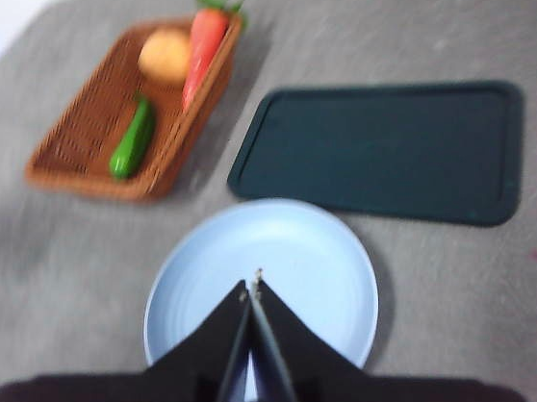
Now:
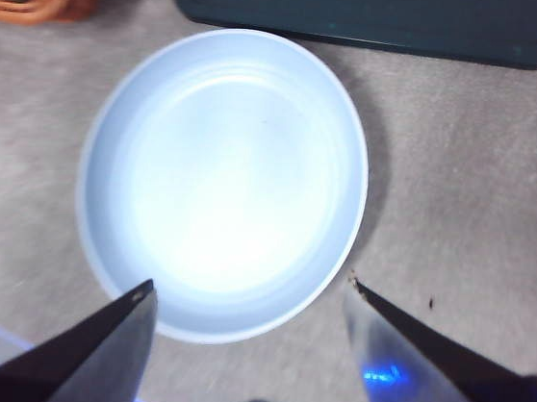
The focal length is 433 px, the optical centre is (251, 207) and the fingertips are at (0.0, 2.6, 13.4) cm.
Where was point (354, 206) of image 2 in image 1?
[370, 316]
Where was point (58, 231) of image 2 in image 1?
[115, 352]
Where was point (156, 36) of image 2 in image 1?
[213, 208]
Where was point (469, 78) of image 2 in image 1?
[443, 232]
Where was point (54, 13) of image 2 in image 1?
[143, 194]
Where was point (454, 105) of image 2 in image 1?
[436, 250]
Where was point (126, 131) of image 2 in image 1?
[186, 271]
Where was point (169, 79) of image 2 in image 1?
[224, 233]
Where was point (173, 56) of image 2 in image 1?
[229, 217]
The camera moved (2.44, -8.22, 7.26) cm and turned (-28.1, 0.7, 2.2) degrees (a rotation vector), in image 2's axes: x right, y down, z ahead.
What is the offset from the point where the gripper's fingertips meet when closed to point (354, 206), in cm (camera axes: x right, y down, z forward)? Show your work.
In image 1: (370, 316)
Lens distortion: small
Corrected for the turn = (370, 316) rotated by (28.1, -0.7, -2.2) degrees = (364, 95)
Parallax in y = 95 - 206 = -111 px
Pixels from centre = 95 - 207 = -112 px
Depth = (focal length · move down - pixels from centre · move ahead) / parallax = (433 · (-8.22) - (-112) · 7.26) / (-111) = (-3559.26 - (-813.12)) / (-111) = -2746.14 / (-111) = 24.7 cm
Right of the camera = (x - centre x) · depth / focal length = (354 - 251) · 24.7 / 433 = 5.9 cm
Down from the camera = (y - centre y) · depth / focal length = (206 - 207) · 24.7 / 433 = -0.1 cm
From the fingertips = (right, down, depth) - fingertips = (5.9, -0.1, 24.7) - (0.0, 2.6, 13.4) = (5.9, -2.7, 11.3) cm
If I closed now, would that point be between the fingertips? no
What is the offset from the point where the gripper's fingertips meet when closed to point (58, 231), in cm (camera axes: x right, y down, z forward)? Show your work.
In image 1: (115, 352)
Lens distortion: small
Corrected for the turn = (115, 352) rotated by (28.1, -0.7, -2.2) degrees = (116, 139)
Parallax in y = 139 - 231 = -92 px
Pixels from centre = 139 - 207 = -68 px
Depth = (focal length · move down - pixels from centre · move ahead) / parallax = (433 · (-8.22) - (-68) · 7.26) / (-92) = (-3559.26 - (-493.68)) / (-92) = -3065.58 / (-92) = 33.3 cm
Right of the camera = (x - centre x) · depth / focal length = (58 - 251) · 33.3 / 433 = -14.8 cm
Down from the camera = (y - centre y) · depth / focal length = (231 - 207) · 33.3 / 433 = 1.8 cm
From the fingertips = (right, down, depth) - fingertips = (-14.8, 1.8, 33.3) - (0.0, 2.6, 13.4) = (-14.8, -0.8, 19.9) cm
If I closed now, would that point be between the fingertips? no
